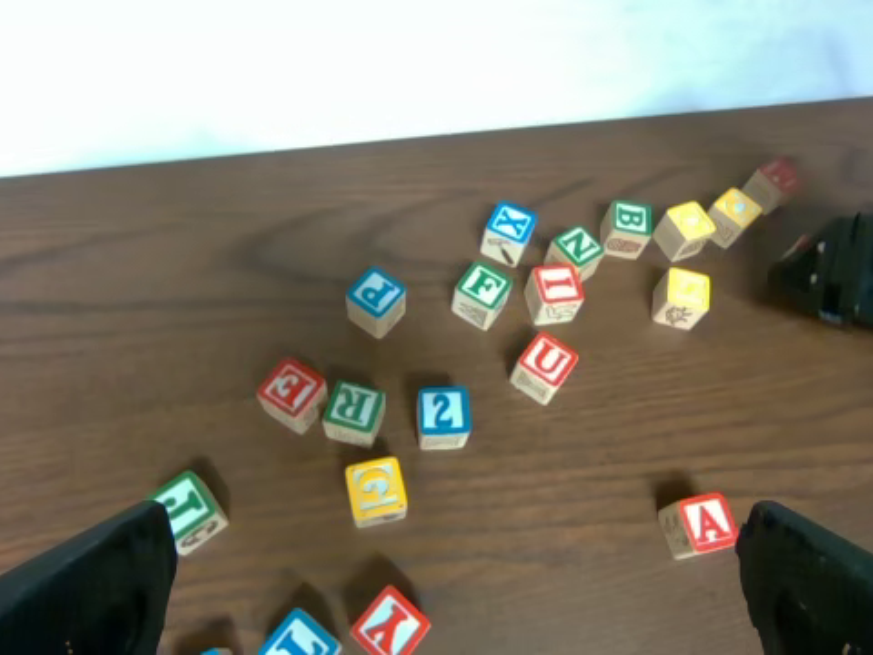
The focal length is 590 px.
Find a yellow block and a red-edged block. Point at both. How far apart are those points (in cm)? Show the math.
Yellow block: at (377, 490), depth ~ 32.9 cm
Red-edged block: at (291, 392), depth ~ 35.1 cm
Offset across the image ~ 7.5 cm
Depth offset = 35.1 - 32.9 = 2.2 cm
Straight-line distance = sqrt(offset across the image**2 + depth offset**2) = sqrt(7.5**2 + 2.2**2) = 7.8 cm
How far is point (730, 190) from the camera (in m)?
0.464
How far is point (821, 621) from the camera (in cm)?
7.2
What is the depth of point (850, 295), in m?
0.344
